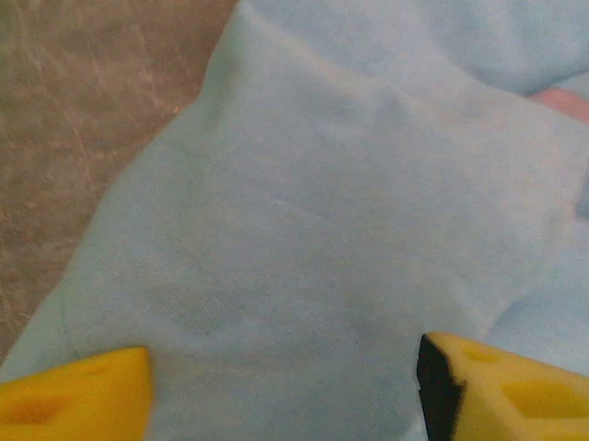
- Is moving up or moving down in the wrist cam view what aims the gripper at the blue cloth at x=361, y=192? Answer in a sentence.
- For the jaws to point directly at the blue cloth at x=361, y=192, the camera frame direction is up.
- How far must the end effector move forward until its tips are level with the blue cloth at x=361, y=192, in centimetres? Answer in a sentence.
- Moving straight along its axis, the tool tip reaches the level of the blue cloth at x=361, y=192 after 2.5 centimetres.
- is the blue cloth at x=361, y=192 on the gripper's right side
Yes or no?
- yes
